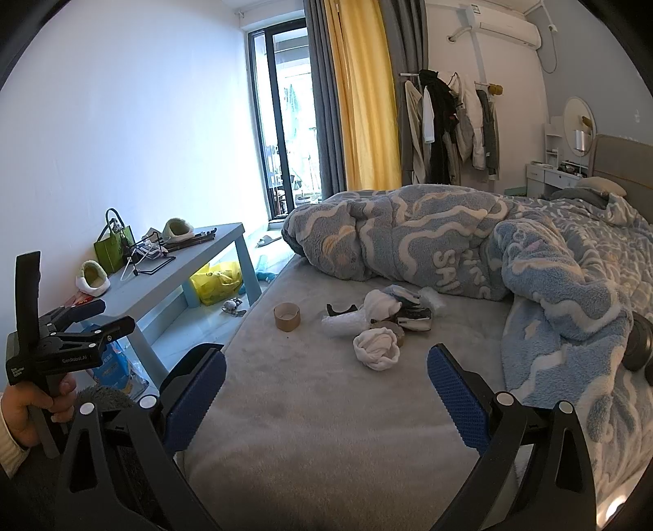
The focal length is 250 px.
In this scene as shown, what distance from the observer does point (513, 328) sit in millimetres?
292

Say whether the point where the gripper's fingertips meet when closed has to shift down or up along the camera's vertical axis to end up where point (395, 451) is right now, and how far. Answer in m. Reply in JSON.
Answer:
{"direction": "down", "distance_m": 0.137}

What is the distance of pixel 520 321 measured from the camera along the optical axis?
28.4 cm

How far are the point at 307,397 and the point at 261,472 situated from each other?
108 millimetres

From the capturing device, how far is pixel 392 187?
1891 millimetres

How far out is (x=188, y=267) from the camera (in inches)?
28.36

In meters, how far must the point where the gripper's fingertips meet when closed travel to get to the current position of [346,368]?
0.199

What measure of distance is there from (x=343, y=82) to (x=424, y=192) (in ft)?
5.777

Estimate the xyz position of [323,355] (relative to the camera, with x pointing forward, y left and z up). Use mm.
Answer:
(331, 2, -109)

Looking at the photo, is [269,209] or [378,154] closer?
[378,154]

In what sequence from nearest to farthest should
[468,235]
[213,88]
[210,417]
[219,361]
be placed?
[219,361]
[210,417]
[468,235]
[213,88]

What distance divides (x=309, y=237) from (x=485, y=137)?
6.291 ft

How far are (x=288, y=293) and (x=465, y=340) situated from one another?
33.7 cm

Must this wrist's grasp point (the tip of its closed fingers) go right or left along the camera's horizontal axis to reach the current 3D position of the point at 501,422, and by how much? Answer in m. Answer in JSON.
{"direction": "right", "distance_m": 0.052}

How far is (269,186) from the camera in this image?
2492mm

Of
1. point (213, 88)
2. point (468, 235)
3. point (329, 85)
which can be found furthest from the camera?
point (329, 85)

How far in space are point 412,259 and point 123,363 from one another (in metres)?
1.060

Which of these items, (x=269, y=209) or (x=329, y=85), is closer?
(x=329, y=85)

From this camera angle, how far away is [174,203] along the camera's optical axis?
1.248 m

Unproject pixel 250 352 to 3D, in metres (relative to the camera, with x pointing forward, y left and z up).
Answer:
(0.348, 0.110, -0.113)

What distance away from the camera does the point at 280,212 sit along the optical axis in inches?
106.29

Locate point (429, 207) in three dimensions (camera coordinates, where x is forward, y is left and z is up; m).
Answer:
(0.496, -0.226, 0.148)

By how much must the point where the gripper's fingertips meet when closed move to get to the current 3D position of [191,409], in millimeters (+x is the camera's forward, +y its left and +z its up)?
(-57, 50, -12)

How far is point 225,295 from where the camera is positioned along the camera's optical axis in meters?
1.384

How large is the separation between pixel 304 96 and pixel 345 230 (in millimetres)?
2289

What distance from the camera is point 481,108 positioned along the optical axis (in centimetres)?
135.7

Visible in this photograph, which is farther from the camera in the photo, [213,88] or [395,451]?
[213,88]
